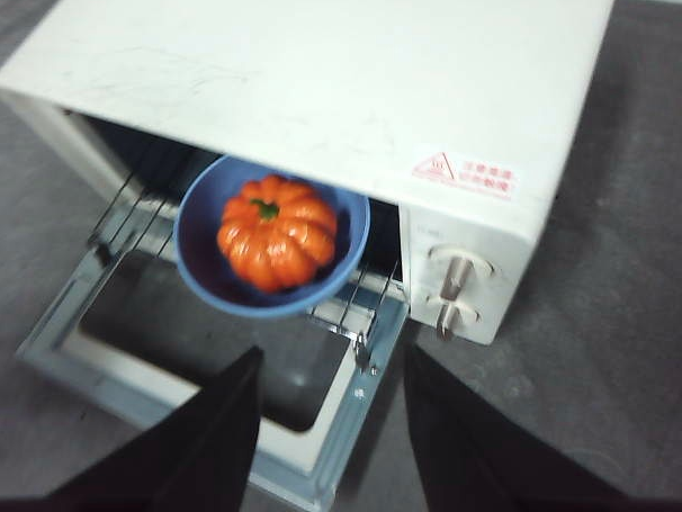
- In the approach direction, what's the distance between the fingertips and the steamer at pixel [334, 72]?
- Approx. 0.200 metres
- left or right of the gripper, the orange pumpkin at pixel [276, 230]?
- Left
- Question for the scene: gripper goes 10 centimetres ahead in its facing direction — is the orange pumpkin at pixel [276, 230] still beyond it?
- Yes
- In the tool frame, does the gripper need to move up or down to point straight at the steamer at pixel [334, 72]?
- Up
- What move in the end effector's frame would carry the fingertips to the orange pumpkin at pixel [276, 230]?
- 0.035 metres left, then 0.039 metres down, then 0.201 metres forward
